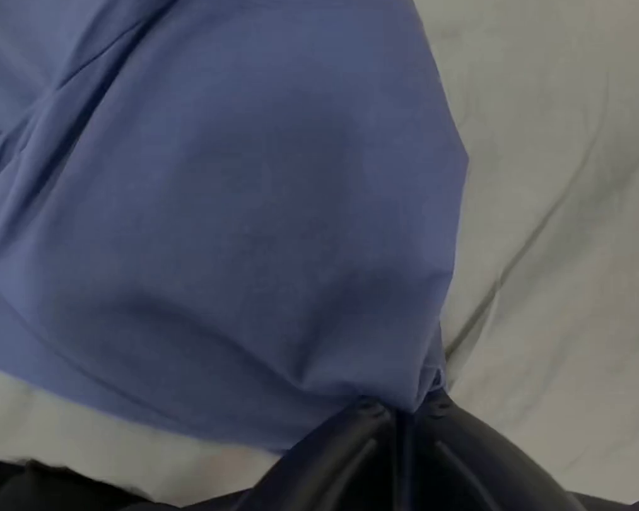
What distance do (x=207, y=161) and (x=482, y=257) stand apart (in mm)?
104

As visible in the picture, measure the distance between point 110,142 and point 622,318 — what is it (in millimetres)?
217

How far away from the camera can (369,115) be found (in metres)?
0.123

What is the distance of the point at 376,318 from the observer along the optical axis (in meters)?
0.107

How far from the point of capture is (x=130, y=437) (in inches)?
4.56

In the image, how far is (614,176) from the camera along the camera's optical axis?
0.113 metres

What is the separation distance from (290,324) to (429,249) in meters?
0.052

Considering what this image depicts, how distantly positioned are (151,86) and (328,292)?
11.3cm

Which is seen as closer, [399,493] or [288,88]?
[399,493]

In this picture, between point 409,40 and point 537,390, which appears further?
point 409,40

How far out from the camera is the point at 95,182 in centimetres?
12.9

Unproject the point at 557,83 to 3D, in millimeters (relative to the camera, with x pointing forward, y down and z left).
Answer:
(124, -79, -105)

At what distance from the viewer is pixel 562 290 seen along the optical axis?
0.107 m

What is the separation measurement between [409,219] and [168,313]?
0.089 meters

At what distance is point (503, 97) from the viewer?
12.4 centimetres

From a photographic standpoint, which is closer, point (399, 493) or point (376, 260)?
point (399, 493)

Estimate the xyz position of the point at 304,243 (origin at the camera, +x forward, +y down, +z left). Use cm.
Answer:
(12.1, -0.4, 0.5)

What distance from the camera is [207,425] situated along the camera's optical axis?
0.114 m

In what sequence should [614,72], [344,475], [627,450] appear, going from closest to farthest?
[344,475] → [627,450] → [614,72]

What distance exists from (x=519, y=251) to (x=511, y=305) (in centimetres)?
2.0

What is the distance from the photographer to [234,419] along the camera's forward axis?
113 mm

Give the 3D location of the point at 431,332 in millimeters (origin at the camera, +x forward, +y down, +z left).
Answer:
(103, 24, -33)

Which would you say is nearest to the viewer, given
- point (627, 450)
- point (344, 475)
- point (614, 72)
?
point (344, 475)
